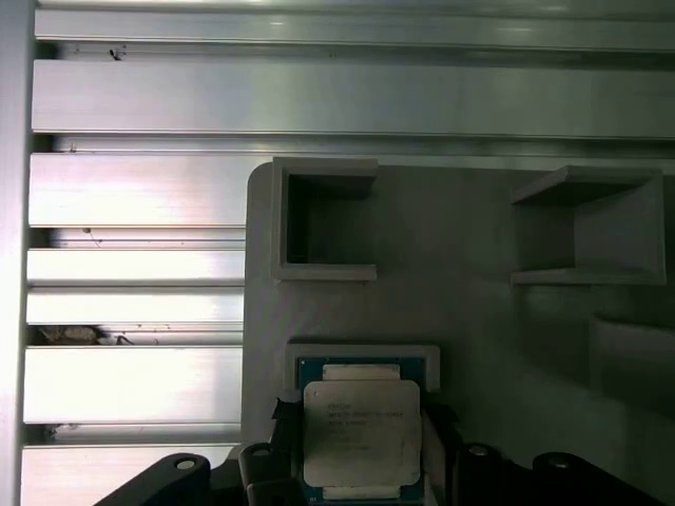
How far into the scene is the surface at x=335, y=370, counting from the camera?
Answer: Estimated at 15.3 cm.
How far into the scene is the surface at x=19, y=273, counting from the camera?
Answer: Estimated at 17.0 cm.
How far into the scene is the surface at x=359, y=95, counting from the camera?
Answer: Estimated at 17.7 cm.
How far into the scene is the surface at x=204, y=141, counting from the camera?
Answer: Estimated at 17.5 cm.
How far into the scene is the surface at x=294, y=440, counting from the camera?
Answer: Estimated at 12.9 cm.
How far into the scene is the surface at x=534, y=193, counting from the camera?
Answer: Estimated at 15.4 cm.
